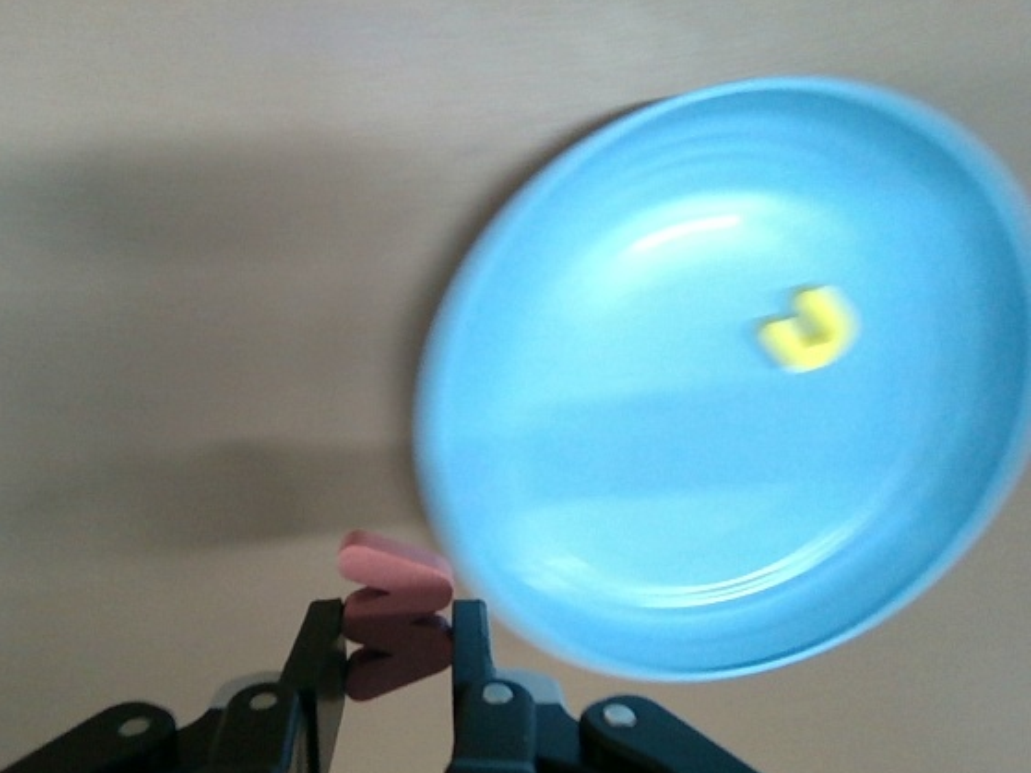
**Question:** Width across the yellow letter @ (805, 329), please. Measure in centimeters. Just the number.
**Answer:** 2.0

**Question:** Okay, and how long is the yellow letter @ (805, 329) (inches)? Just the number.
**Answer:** 1.1

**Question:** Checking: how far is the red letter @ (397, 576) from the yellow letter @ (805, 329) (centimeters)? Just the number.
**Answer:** 16.1

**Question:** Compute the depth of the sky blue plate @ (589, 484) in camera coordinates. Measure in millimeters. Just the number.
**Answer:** 243

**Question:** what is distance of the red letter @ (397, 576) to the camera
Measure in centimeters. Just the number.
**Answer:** 14.6

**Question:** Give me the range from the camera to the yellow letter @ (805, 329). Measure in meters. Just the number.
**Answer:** 0.229

